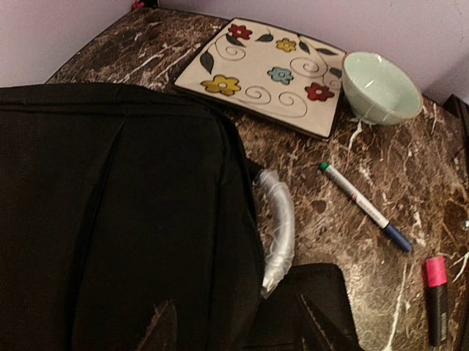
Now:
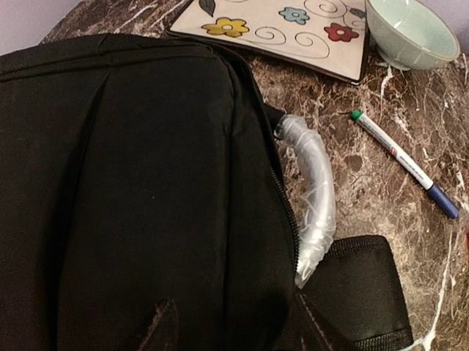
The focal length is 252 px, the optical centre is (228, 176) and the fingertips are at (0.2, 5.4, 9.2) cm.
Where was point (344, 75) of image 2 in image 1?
[316, 133]
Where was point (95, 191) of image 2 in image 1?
[114, 219]
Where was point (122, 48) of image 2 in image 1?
[135, 101]
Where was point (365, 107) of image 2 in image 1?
[333, 159]
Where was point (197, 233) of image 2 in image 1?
[192, 254]
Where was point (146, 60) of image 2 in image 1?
[155, 115]
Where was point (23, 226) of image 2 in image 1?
[51, 241]
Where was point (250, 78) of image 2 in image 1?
[237, 138]
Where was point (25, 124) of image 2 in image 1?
[52, 156]
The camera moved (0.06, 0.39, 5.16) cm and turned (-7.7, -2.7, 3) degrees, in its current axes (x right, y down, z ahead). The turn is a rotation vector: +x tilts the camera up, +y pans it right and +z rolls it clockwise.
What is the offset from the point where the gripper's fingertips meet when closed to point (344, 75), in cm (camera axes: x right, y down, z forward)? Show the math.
Match in image 1: (316, 133)
Lens distortion: too large to triangulate
Depth ≈ 20.3 cm
Right of the camera ≈ 10.8 cm
Down from the camera ≈ -9.4 cm
Offset = (right, down, depth) − fingertips = (10.8, -9.4, 20.3) − (0.2, 5.4, 9.2) = (10.6, -14.8, 11.1) cm
Between the fingers? no
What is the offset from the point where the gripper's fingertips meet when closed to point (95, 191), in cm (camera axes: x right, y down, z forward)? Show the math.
Match in image 1: (114, 219)
Lens distortion: large, but it mostly cancels out here
Corrected for the turn = (114, 219) rotated by (7.7, 2.7, -3) degrees = (131, 190)
Parallax in x = 131 − 95 = 36 px
Pixels from centre = 131 − 228 = -97 px
Depth = (focal length × move right − pixels from centre × move ahead) / parallax = (252 × 0.06 − (-97) × 5.16) / 36 = (15.12 − (-500.52)) / 36 = 515.64 / 36 = 14.3 cm
Right of the camera ≈ -8.3 cm
Down from the camera ≈ 0.9 cm
Offset = (right, down, depth) − fingertips = (-8.3, 0.9, 14.3) − (0.2, 5.4, 9.2) = (-8.5, -4.5, 5.1) cm
Between the fingers? no
